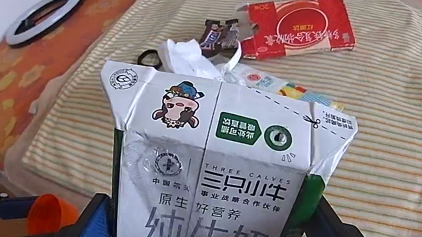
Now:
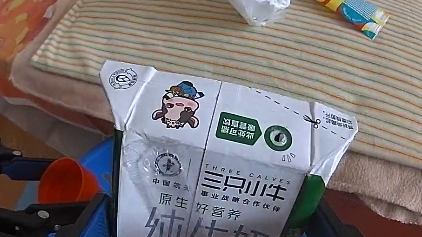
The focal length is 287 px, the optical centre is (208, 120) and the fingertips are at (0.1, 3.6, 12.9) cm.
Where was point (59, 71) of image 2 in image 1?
[47, 176]
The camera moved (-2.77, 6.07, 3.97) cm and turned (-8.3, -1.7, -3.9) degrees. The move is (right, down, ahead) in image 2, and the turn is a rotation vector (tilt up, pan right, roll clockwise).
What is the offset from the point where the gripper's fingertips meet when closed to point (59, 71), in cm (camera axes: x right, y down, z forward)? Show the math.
In image 1: (47, 176)
Lens distortion: too large to triangulate
Depth by eye ≈ 26.2 cm
Right of the camera ≈ -15.3 cm
Down from the camera ≈ -5.0 cm
Offset = (right, down, depth) - fingertips = (-15.3, -5.0, 26.2) - (0.1, 3.6, 12.9) = (-15.4, -8.6, 13.3) cm
Would closing now pinch that exact spot? no
